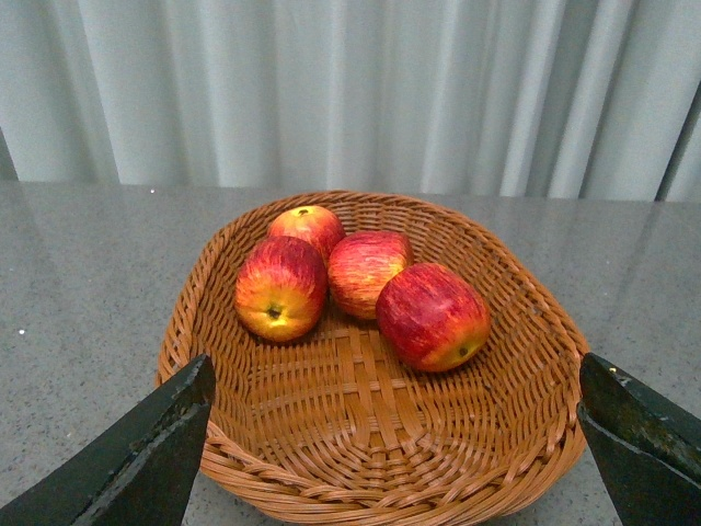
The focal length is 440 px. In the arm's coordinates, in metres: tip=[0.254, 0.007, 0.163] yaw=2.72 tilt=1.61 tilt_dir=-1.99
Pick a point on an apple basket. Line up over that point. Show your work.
Apple basket: at (330, 449)
Where the gripper would land: below the image
Error right in the image ≈ -0.015 m
Error up in the image ≈ 0.089 m
Image right, in the arm's axes = (cos(yaw), sin(yaw)) = (cos(2.72), sin(2.72)) = (-0.912, 0.409)
Image up, in the arm's axes = (-sin(yaw), cos(yaw)) = (-0.409, -0.912)
Move = error right * image right + error up * image up = -0.015 * (-0.912, 0.409) + 0.089 * (-0.409, -0.912) = (-0.023, -0.087) m
Target = tip + move = (0.254, 0.007) + (-0.023, -0.087) = (0.231, -0.080) m
Distance to move = sqrt((-0.023)^2 + (-0.087)^2) = 0.090 m
Lined up already (within 0.02 m)? 0.090 >= 0.02, so no
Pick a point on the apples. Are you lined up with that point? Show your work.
Apples: at (433, 316)
Where the gripper would land: below the image
Error right in the image ≈ 0.045 m
Error up in the image ≈ 0.142 m
Image right, in the arm's axes = (cos(yaw), sin(yaw)) = (cos(2.72), sin(2.72)) = (-0.912, 0.409)
Image up, in the arm's axes = (-sin(yaw), cos(yaw)) = (-0.409, -0.912)
Move = error right * image right + error up * image up = 0.045 * (-0.912, 0.409) + 0.142 * (-0.409, -0.912) = (-0.099, -0.111) m
Target = tip + move = (0.254, 0.007) + (-0.099, -0.111) = (0.155, -0.104) m
Distance to move = sqrt((-0.099)^2 + (-0.111)^2) = 0.149 m
Lined up (within 0.02 m)? 0.149 >= 0.02, so no
